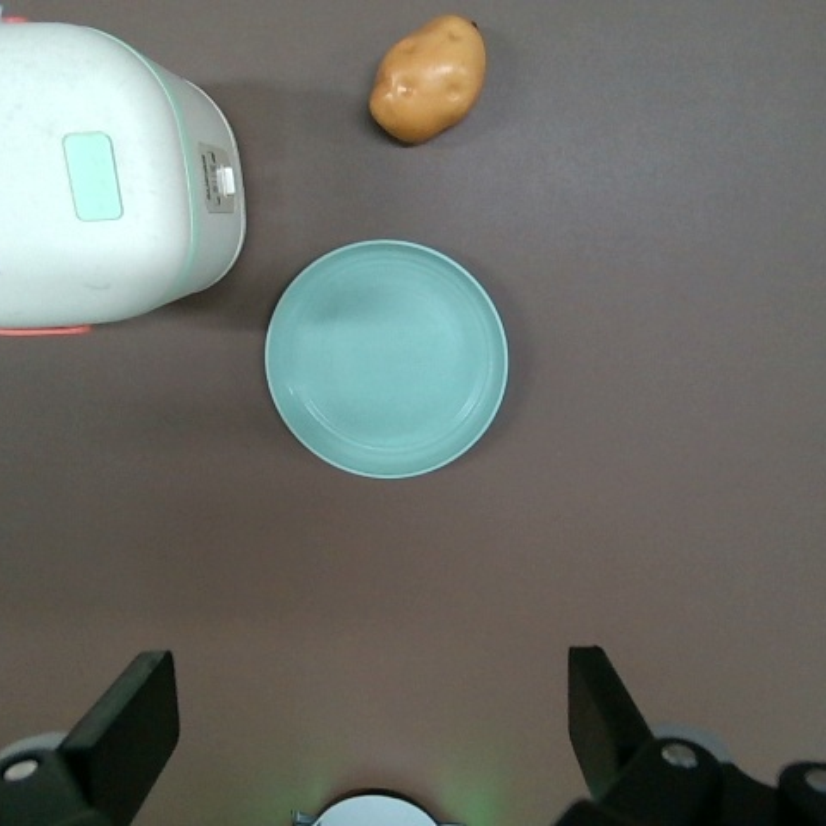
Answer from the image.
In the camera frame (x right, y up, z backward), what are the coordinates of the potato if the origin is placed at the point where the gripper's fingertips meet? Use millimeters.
(17, 282, -294)

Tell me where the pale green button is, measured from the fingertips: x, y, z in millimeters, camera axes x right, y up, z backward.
(-166, 192, -195)

